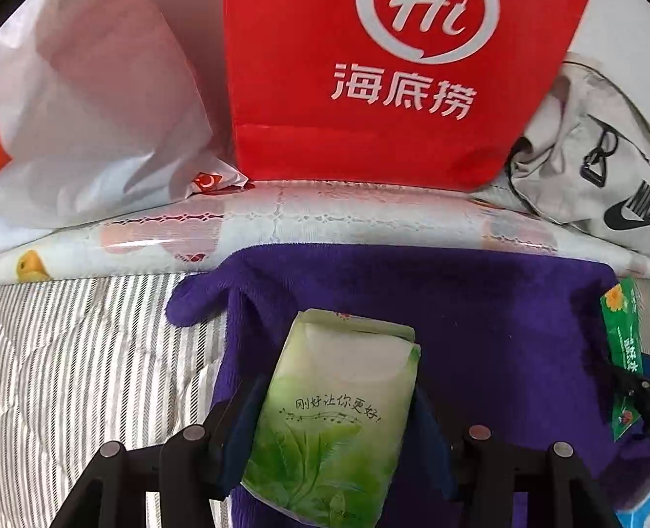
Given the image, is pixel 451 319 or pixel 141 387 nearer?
pixel 141 387

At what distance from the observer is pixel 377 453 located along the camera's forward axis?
0.084m

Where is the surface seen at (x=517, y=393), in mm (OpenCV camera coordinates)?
(129, 83, 155)

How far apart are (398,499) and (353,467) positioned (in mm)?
72

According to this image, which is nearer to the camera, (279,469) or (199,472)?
(199,472)

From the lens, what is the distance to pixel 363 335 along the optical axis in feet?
0.366

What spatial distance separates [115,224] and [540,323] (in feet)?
1.006

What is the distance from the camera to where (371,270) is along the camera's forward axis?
0.163 meters

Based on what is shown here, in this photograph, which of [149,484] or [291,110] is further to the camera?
[291,110]

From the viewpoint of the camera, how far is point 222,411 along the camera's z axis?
8.1cm

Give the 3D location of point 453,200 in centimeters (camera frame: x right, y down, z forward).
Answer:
(9.7, -5.0, 21.1)

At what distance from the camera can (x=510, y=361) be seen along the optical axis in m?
0.168

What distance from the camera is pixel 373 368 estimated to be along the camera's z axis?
4.00 inches

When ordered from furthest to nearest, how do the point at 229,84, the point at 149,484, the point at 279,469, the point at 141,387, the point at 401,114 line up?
the point at 401,114 → the point at 229,84 → the point at 141,387 → the point at 279,469 → the point at 149,484

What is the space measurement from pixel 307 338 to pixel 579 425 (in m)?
0.222

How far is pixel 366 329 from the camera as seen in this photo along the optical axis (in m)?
0.114

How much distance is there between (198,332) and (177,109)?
0.143 metres

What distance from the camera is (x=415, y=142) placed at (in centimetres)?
20.1

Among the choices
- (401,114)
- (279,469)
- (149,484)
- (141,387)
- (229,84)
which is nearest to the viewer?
(149,484)

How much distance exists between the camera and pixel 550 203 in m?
0.228

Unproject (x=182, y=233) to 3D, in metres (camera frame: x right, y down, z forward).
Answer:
(-0.080, -0.019, 0.156)

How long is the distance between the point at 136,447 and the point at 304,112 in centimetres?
22.9

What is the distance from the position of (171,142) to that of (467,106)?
19.9 cm
